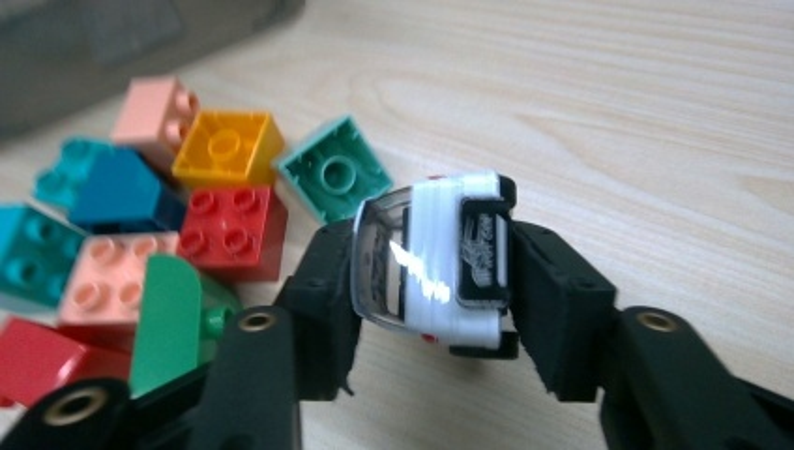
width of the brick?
3.5 centimeters
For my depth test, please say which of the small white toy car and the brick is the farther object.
the brick
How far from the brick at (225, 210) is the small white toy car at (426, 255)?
9.3 centimeters
